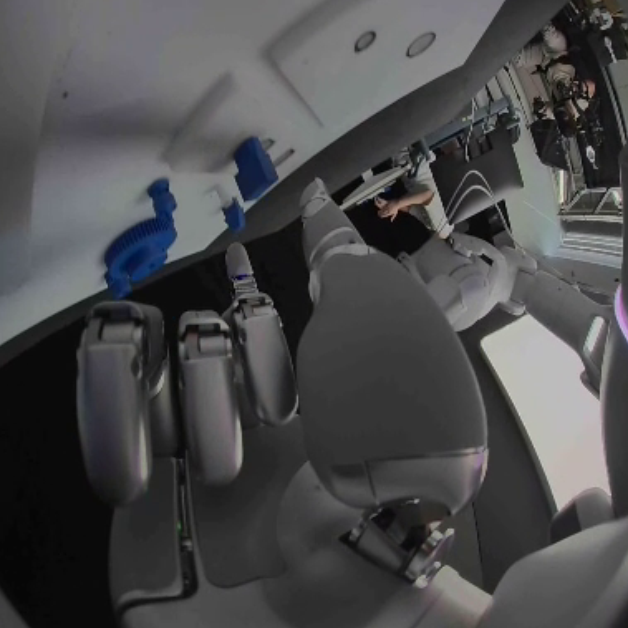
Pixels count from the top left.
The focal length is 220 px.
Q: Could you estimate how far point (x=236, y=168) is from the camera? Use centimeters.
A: about 13.6 cm
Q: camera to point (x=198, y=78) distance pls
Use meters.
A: about 0.059 m
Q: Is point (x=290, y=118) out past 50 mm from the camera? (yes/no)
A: yes
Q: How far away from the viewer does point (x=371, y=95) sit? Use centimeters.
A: about 14.1 cm
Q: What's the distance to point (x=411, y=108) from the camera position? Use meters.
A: about 0.239 m
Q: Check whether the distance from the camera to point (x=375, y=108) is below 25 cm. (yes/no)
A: yes
